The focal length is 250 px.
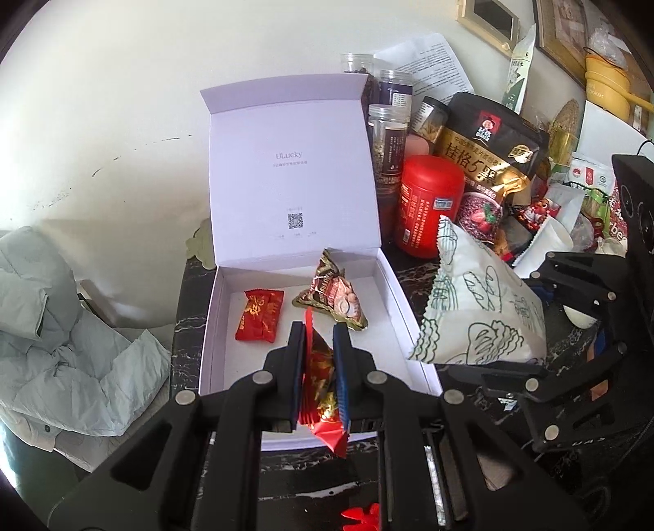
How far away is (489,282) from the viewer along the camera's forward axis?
10.0 cm

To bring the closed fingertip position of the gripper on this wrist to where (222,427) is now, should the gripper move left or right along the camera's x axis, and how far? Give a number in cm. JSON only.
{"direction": "left", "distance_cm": 2.6}

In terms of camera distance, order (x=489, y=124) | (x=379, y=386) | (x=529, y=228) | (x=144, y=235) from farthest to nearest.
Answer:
(x=144, y=235) > (x=529, y=228) > (x=489, y=124) > (x=379, y=386)

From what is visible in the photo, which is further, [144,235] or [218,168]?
[144,235]

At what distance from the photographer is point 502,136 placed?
0.913 feet

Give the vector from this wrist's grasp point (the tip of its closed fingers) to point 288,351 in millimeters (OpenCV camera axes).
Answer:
(-12, 1, -35)

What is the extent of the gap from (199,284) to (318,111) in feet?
1.05

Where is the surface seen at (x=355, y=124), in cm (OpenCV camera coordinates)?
(5.2, -19.6, 32.0)

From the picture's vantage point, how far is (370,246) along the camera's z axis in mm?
335

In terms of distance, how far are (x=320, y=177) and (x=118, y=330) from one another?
0.76 meters

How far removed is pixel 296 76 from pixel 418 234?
290 millimetres

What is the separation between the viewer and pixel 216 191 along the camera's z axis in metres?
0.31

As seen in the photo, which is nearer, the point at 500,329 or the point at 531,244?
the point at 500,329

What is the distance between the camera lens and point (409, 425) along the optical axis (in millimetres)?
55

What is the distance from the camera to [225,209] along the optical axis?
31.2cm

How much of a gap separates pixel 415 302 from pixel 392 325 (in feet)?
0.19

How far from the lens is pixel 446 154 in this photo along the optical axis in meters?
0.40

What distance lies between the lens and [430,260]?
399mm

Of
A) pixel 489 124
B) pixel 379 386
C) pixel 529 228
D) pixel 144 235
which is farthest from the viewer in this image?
pixel 144 235

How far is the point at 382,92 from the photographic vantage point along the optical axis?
34.3cm

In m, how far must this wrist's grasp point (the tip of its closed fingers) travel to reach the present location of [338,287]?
0.16

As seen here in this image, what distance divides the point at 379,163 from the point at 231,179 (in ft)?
0.70

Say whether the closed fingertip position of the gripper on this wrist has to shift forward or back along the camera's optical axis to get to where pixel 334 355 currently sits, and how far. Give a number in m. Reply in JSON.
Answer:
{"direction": "back", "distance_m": 0.024}

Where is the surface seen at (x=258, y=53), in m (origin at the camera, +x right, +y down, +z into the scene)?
(-0.104, -0.359, 0.312)

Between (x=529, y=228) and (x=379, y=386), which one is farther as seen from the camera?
(x=529, y=228)

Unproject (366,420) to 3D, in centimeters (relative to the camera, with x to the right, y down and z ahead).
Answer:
(1.4, 4.9, 6.5)

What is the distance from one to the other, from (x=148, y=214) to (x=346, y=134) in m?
0.45
